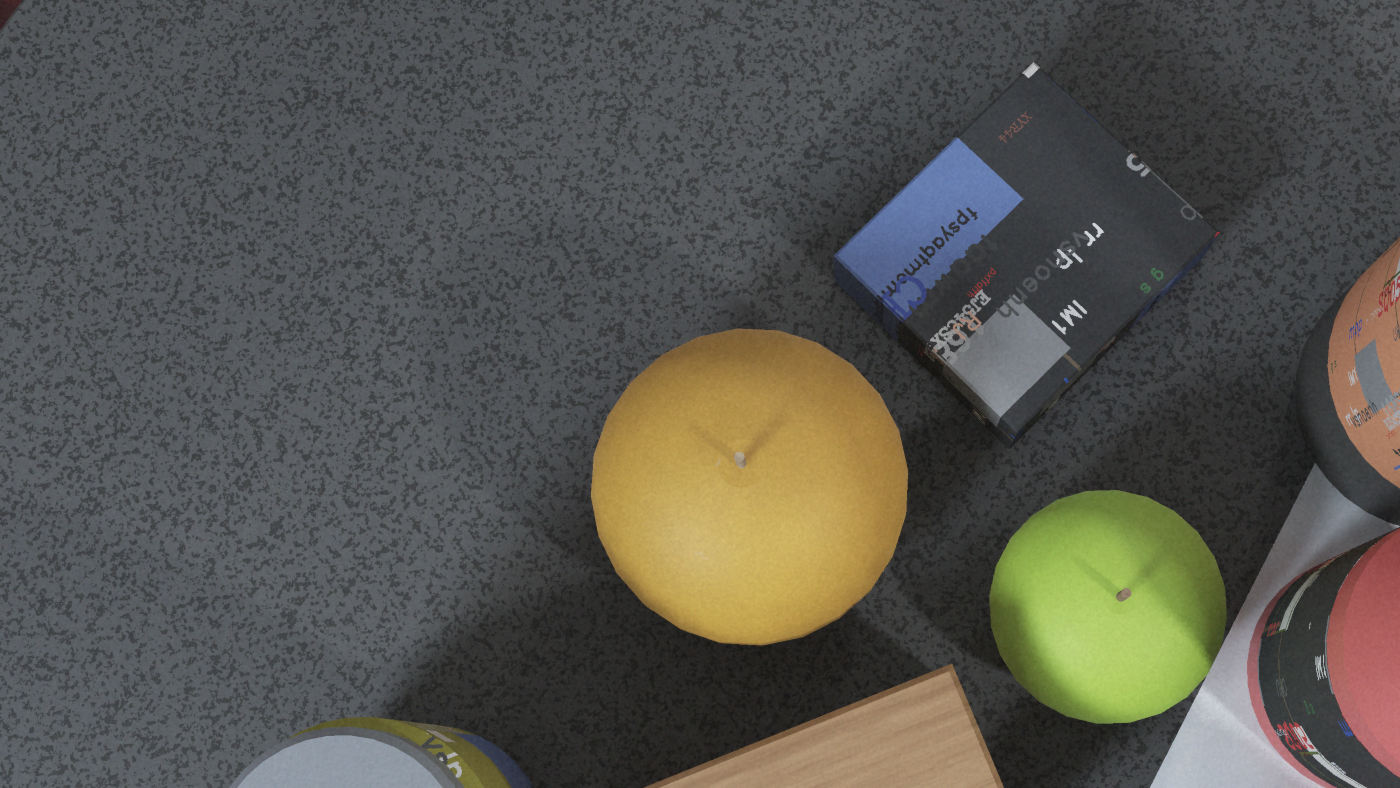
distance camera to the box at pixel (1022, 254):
54.3 cm
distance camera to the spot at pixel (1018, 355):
53.8 cm
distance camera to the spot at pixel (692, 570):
49.4 cm
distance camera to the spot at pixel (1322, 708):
46.6 cm
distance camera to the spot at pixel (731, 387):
49.6 cm
